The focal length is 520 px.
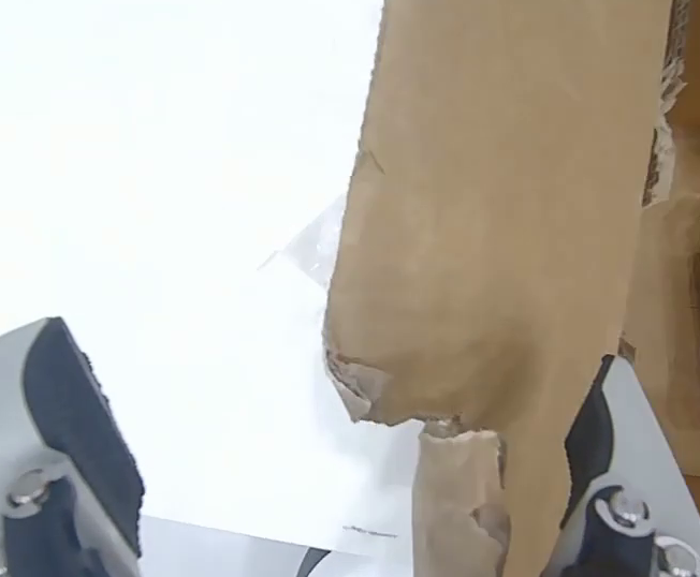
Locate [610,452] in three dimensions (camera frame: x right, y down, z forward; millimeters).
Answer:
(50, 31, 95)

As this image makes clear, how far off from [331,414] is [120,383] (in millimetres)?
142

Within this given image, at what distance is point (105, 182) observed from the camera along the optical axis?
33.3cm

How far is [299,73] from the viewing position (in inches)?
13.06

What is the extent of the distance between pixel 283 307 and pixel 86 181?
153mm

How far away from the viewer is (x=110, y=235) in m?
0.333

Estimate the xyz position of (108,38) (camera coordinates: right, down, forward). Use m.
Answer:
(-0.154, -0.160, 0.332)

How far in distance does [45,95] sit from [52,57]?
0.025m

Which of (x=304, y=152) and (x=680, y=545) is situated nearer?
(x=680, y=545)

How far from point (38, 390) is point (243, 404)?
0.832 ft

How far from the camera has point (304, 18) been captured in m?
0.331

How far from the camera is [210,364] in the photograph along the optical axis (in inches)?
13.12

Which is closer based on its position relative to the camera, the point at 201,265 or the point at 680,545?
the point at 680,545

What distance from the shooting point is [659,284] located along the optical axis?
1.084 feet

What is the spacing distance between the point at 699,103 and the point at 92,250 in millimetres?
371

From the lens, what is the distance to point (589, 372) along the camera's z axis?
11.4cm

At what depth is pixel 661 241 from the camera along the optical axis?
1.083 ft

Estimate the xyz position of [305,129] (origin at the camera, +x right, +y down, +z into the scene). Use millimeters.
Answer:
(-28, -100, 332)

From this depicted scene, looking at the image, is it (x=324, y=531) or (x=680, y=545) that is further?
(x=324, y=531)

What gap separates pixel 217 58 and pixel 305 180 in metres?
0.095

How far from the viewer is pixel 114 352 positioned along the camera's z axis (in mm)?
334
